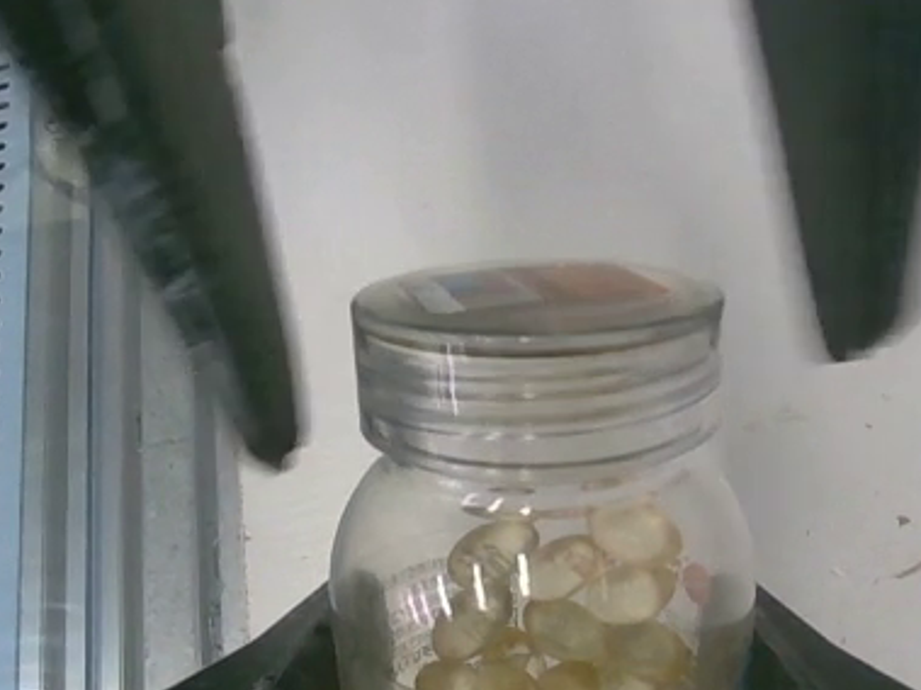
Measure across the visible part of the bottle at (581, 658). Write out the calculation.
Actual span ≈ 4.6 cm
Endpoints: (338, 658), (744, 658)
Span in pixels = 744 - 338 = 406 px
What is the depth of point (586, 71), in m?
0.387
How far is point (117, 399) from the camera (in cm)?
37.4
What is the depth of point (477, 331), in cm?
8.6
